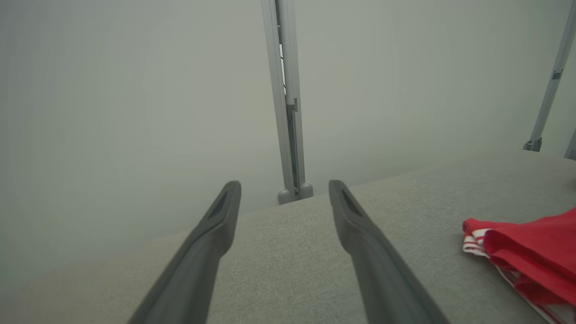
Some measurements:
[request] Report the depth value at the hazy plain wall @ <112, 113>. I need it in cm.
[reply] 50 centimeters
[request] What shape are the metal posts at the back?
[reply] Long, straight and narrow
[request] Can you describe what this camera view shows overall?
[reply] Two dark gripper fingers reach in over a grey, fabric-like surface. A bunched red cloth with some white on it lies at the right edge. Behind are grey metal posts and a plain, pale backdrop.
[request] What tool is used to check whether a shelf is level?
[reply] A spirit level
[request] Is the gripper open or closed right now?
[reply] Open
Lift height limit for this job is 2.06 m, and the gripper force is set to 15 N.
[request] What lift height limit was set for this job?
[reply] The lift height limit is 2.06 m.
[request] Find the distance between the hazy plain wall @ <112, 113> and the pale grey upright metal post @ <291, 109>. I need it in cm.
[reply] 44 centimeters
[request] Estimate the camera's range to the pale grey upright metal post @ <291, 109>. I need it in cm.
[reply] 62 centimeters
